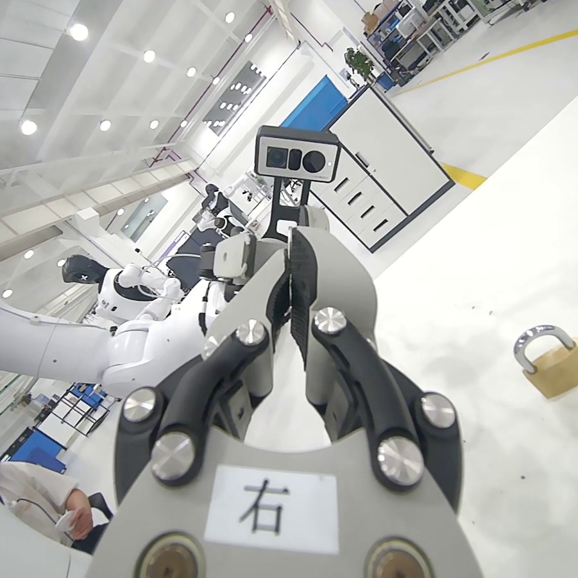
Would a finger opening of 20mm be too small for the brass padlock? True or false?
true
The camera is staying still. Which way should the steel shackle move so it's centred from side to side in the photo?
left
Would the brass padlock have to shift to the right or to the left to be centred horizontally in the shot?
left
